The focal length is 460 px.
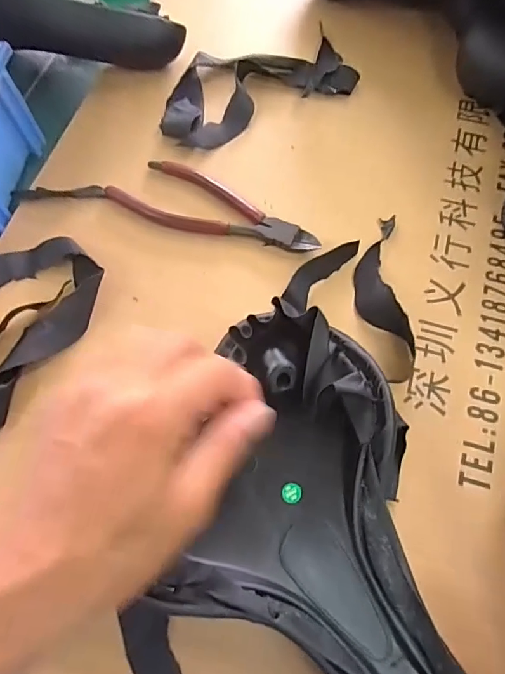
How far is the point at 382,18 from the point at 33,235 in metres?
0.393

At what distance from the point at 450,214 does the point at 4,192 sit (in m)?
0.354

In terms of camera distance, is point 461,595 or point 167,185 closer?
point 461,595

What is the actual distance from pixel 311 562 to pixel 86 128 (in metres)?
0.379

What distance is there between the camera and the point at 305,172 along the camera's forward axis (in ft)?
1.234

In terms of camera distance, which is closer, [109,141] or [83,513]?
[83,513]

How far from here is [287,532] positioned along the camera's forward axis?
0.778 ft

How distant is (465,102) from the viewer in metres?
0.404

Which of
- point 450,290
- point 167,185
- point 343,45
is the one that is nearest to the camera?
point 450,290

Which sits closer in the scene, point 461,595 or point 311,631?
point 311,631

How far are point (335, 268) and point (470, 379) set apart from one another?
0.394 ft

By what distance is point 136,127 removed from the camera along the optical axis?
0.393 meters

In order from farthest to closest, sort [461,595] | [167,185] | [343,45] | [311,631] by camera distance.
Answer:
[343,45] → [167,185] → [461,595] → [311,631]

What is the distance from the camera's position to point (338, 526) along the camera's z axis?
0.238 metres

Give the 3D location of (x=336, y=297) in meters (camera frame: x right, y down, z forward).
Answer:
(0.061, -0.029, 0.329)

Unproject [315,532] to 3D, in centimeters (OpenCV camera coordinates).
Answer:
(3.3, 10.2, 23.7)

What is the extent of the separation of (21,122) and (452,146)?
358mm

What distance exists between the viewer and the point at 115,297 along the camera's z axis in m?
0.328

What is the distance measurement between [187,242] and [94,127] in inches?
5.92

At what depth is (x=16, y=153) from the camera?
380 mm

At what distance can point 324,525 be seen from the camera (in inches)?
9.40

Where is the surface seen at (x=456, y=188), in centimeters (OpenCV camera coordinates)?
(16.4, -12.0, 36.8)

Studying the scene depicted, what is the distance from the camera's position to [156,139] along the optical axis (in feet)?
1.269
